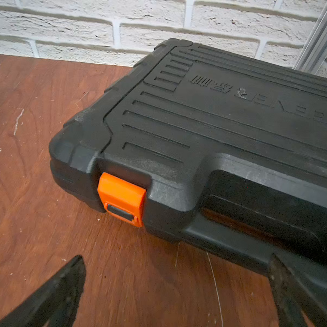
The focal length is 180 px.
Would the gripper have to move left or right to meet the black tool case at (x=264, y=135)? Right.
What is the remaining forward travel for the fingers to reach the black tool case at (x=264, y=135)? 9.4 centimetres.
